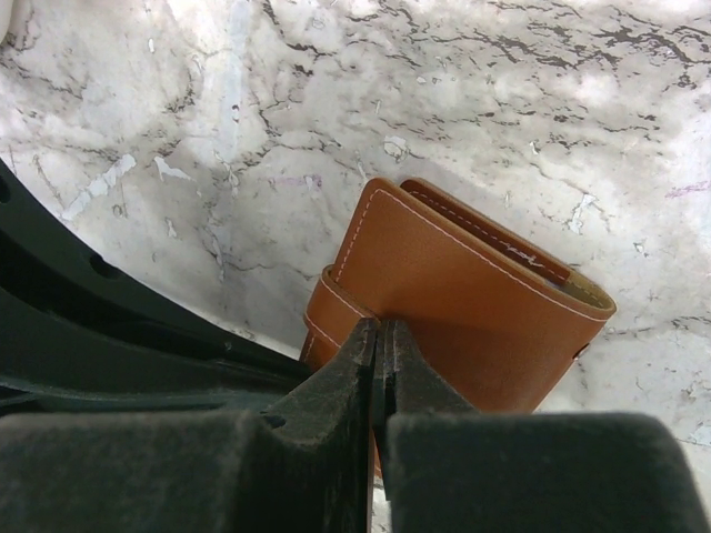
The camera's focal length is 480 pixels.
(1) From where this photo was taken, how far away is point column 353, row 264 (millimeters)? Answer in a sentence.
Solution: Along the camera's viewing axis, point column 353, row 264 is 154 mm out.
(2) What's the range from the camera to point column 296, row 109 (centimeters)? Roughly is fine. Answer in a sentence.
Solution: The camera sees point column 296, row 109 at a depth of 16 cm.
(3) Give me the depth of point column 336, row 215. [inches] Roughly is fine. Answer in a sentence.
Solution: In this image, the depth of point column 336, row 215 is roughly 7 in.
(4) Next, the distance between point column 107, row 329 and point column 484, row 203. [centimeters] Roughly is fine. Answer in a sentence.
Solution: Going straight from point column 107, row 329 to point column 484, row 203 covers 11 cm.
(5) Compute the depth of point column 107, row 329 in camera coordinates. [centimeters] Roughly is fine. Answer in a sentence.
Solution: Looking through the camera, point column 107, row 329 is about 14 cm away.
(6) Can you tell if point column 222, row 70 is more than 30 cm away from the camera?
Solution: No
